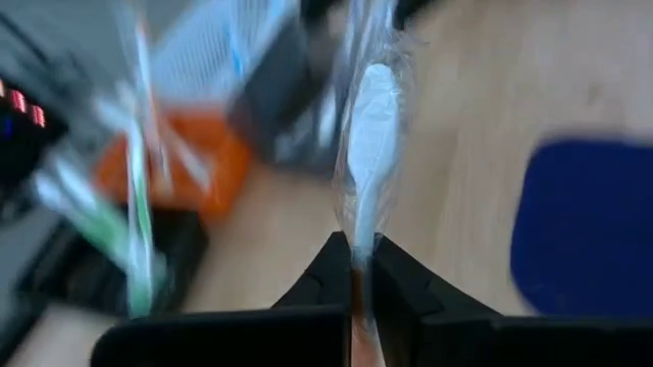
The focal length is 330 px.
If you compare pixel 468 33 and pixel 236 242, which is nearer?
pixel 236 242

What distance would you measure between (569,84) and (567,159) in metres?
0.10

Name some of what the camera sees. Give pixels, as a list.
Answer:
- wrapped white toothbrush (369, 123)

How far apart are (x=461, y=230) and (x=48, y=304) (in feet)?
1.17

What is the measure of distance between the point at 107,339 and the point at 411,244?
26.3 cm

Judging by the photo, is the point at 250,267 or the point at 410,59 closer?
the point at 250,267

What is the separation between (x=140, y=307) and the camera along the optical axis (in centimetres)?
26.6

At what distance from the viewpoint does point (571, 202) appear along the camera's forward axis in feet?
0.87

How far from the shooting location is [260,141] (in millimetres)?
320

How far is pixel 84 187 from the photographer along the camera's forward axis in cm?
32.3

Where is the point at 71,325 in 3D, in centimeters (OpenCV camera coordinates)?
(-24.8, 13.4, 31.5)

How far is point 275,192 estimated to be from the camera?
0.34m

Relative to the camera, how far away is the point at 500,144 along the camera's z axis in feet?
1.02

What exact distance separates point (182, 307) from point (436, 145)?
0.28m

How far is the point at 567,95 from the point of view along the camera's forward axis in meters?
0.32

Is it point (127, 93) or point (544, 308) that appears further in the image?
point (127, 93)

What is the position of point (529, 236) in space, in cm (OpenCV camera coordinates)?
(15.8, 3.9, 25.9)

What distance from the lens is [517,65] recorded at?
0.36m
